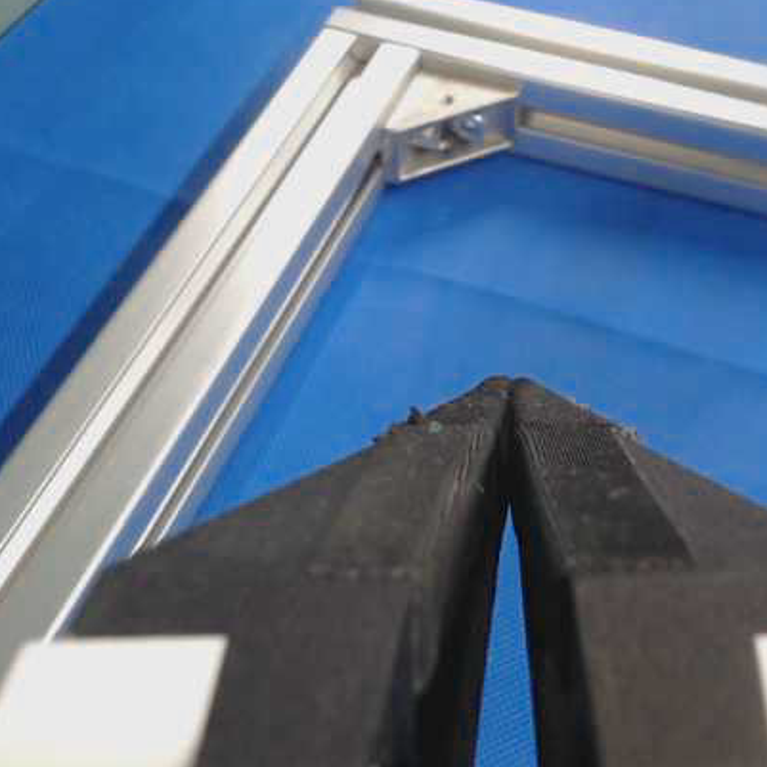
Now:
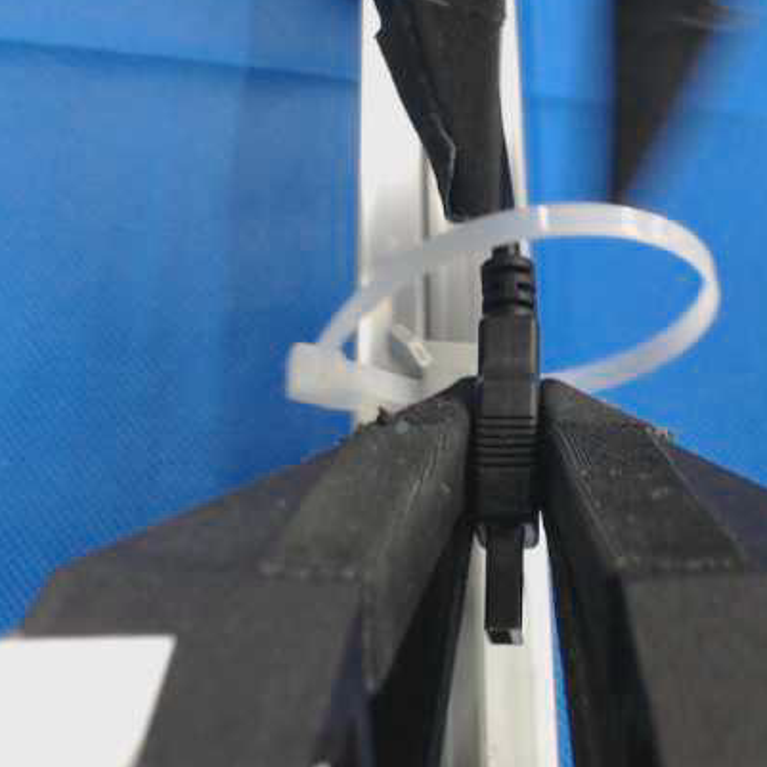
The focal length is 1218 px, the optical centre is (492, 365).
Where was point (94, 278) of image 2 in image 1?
out of view
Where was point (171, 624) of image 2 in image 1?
on the gripper
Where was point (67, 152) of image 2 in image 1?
out of view
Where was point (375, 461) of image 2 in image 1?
on the gripper
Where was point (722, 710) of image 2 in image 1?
on the gripper
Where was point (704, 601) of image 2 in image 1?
on the gripper
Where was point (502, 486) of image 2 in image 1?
moved
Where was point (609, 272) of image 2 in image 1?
out of view
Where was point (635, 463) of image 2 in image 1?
on the gripper
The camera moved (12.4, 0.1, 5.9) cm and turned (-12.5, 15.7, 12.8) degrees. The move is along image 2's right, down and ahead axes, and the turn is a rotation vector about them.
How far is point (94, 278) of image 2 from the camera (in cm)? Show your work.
Same point in image 1: out of view, so can't triangulate
Depth ~ 22.1 cm
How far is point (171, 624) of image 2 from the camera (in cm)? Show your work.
Same point in image 1: it moves with the camera, so can't triangulate
Depth ~ 7.1 cm
